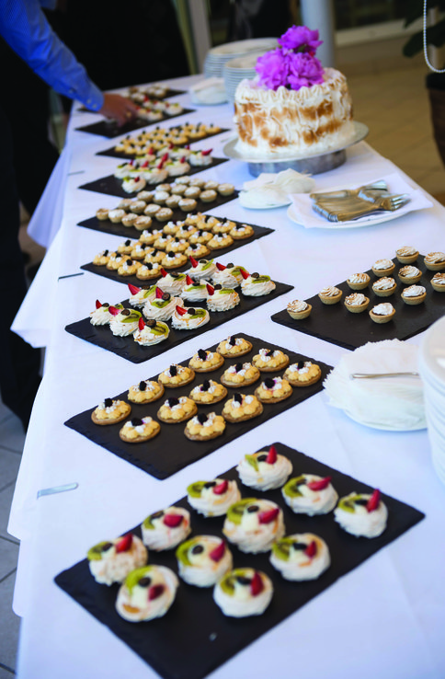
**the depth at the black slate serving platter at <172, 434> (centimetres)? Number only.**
159

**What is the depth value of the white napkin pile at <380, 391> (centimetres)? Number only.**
151

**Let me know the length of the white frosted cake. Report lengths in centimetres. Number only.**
27

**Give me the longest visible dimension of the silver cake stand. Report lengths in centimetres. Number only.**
32

